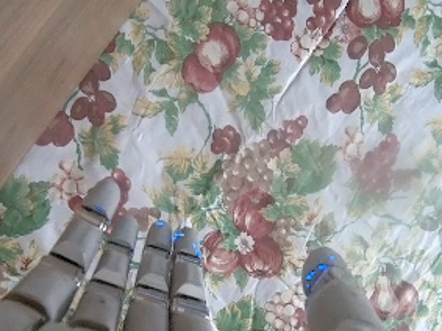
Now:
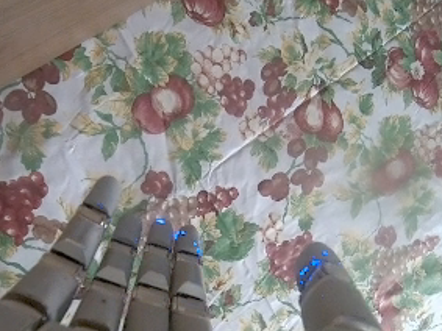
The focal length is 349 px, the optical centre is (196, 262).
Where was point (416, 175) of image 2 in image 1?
out of view
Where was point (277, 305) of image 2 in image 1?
[375, 221]
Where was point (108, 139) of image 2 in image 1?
[169, 114]
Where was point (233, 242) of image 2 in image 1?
[314, 172]
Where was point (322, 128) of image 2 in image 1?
[381, 14]
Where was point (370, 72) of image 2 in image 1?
out of view
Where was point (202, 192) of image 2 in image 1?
[271, 132]
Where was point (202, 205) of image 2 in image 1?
[273, 145]
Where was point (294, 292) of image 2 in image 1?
[391, 203]
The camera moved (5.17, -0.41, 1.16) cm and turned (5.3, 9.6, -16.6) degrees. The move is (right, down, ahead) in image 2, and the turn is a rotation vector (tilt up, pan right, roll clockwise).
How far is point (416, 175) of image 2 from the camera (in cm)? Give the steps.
In image 1: out of view, so can't triangulate
Depth ≈ 62.8 cm
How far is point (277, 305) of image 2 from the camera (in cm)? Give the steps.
In image 1: (375, 221)
Lens distortion: small
Without the rotation = (375, 221) rotated by (-5.3, -9.6, 16.6) degrees = (306, 296)
Shift in x = 306 - 277 = 29 px
Pixels from centre = 306 - 196 = 110 px
Depth = (focal length * move right - pixels from centre * move ahead) / shift = (349 * 5.17 - 110 * 1.16) / 29 = (1804.33 - 127.6) / 29 = 1676.73 / 29 = 57.8 cm
